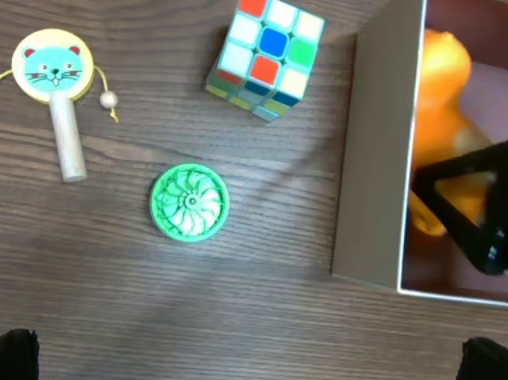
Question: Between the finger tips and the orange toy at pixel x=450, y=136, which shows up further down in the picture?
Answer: the finger tips

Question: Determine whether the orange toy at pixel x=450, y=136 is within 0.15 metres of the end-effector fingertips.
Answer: no

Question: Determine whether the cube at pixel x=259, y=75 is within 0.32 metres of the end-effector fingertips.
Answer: yes

